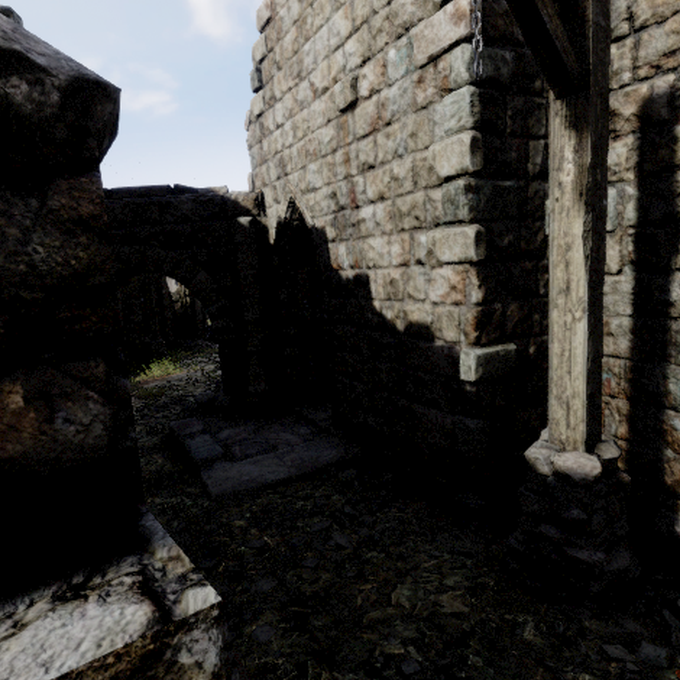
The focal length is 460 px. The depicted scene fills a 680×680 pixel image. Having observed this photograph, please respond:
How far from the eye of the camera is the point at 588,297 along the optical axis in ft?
11.7

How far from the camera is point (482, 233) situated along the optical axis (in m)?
4.66

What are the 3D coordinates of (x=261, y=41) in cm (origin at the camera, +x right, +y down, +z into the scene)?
(-141, -523, 803)

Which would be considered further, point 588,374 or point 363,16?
point 363,16

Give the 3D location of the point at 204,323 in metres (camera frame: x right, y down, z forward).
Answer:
(-11.99, -1.48, 39.77)

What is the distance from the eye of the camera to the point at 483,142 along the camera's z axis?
462 cm

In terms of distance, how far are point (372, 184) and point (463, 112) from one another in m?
1.64

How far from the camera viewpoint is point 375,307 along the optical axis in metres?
6.28

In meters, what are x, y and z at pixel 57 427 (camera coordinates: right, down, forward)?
(-0.77, 0.24, 1.19)

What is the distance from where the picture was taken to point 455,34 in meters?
4.42

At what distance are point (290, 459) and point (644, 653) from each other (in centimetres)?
449

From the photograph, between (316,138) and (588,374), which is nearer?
(588,374)

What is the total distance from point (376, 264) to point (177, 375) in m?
13.5

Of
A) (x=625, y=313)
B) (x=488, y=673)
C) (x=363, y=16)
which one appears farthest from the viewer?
(x=363, y=16)

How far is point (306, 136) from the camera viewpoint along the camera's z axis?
7.25 meters

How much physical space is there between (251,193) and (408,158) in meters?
4.50

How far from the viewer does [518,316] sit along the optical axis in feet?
16.9

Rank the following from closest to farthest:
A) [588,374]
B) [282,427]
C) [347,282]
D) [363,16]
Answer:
1. [588,374]
2. [363,16]
3. [347,282]
4. [282,427]

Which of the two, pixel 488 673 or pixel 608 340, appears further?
pixel 608 340

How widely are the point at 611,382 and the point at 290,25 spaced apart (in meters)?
6.78

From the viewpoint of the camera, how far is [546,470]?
153 inches

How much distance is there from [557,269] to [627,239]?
1376 mm

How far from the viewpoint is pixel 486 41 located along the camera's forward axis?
177 inches
